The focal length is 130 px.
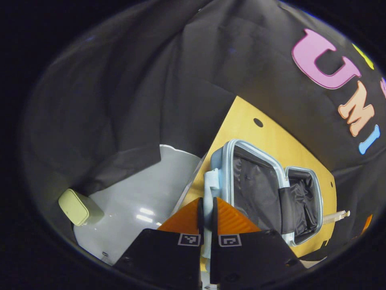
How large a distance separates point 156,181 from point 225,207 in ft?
2.310

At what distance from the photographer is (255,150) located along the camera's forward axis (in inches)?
9.89

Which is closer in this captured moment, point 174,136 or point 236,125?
point 236,125

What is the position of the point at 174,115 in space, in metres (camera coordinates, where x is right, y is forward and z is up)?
(-0.112, 0.711, 0.190)

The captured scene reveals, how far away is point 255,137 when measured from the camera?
42.0 cm

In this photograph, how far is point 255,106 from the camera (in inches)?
21.69

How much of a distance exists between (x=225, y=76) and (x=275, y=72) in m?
0.226

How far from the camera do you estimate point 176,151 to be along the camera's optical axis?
0.913m

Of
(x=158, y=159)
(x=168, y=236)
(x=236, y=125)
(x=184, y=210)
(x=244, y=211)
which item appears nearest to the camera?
(x=168, y=236)

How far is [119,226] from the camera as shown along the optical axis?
0.489m

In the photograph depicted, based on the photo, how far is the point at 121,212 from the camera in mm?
545

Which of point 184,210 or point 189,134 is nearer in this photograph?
point 184,210

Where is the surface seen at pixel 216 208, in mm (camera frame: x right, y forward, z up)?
(21, 110, -69)

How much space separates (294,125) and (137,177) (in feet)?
3.097

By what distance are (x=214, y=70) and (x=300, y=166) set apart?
25.06 inches

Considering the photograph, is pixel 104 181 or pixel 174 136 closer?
pixel 104 181

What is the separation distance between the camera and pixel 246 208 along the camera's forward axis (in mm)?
199

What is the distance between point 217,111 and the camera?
66.4 centimetres

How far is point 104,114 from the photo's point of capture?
36.8 cm

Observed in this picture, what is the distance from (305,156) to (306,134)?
0.455ft

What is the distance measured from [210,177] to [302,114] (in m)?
0.600

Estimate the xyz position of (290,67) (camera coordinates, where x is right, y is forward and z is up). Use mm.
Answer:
(370, 311, 363)

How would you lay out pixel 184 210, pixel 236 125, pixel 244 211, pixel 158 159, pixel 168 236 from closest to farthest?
pixel 168 236
pixel 184 210
pixel 244 211
pixel 236 125
pixel 158 159
